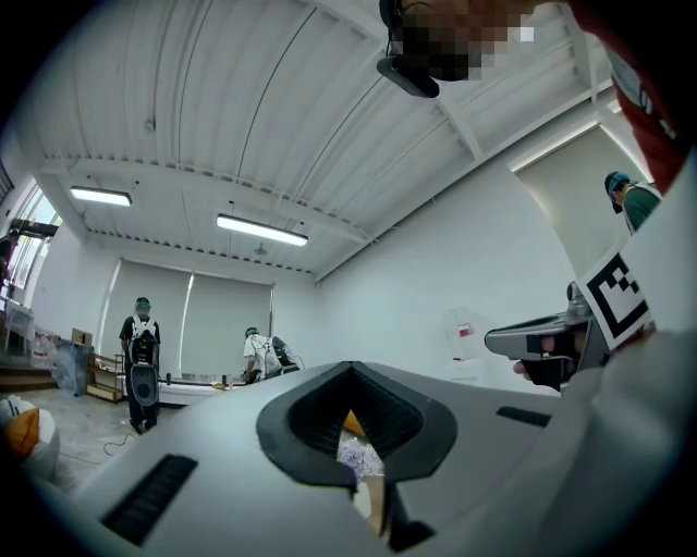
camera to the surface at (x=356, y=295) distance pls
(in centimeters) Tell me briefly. The depth of the surface at (x=356, y=295) is 281.9 centimeters.
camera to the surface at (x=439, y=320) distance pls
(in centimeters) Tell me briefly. The depth of the surface at (x=439, y=320) is 162.6 centimeters.
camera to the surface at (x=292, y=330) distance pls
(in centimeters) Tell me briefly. The depth of the surface at (x=292, y=330) is 330.3 centimeters.
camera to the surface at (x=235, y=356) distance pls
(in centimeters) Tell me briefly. The depth of the surface at (x=235, y=356) is 256.1 centimeters.
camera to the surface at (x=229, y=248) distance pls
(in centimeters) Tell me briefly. The depth of the surface at (x=229, y=248) is 259.8 centimeters.
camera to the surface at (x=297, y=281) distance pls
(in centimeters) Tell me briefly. The depth of the surface at (x=297, y=281) is 368.9 centimeters.
